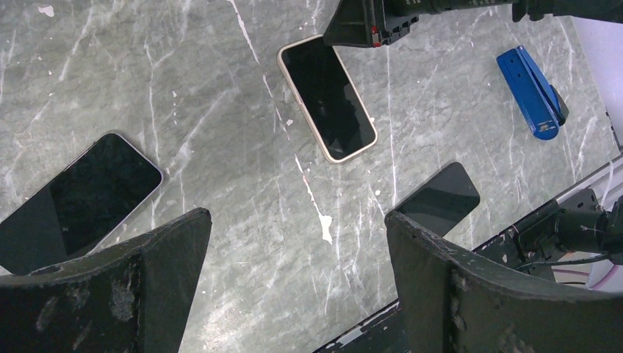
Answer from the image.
Suppose a robot must pull the bare black phone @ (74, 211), not push it, so it lines up with the image centre. Which side of the bare black phone should the gripper hold, right or left?
=> right
Does a leftward nudge carry the bare black phone toward the centre or away from the centre of the image?
=> away from the centre
